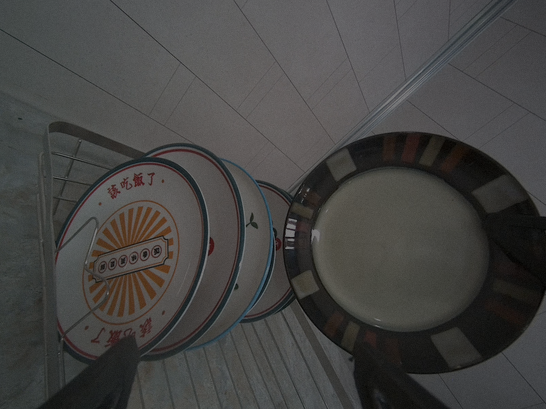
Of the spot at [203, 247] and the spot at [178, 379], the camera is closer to the spot at [203, 247].
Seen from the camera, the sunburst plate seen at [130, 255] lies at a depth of 20.2 cm.
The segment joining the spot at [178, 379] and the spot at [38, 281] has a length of 18.7 cm.
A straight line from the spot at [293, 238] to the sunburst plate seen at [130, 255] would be 18.0 cm long.
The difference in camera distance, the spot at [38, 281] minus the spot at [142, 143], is -29.2 cm.
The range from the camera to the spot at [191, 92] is 47.9 cm.
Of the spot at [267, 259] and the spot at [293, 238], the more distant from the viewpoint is the spot at [293, 238].
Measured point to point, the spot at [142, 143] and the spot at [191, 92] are 15.5 cm apart.
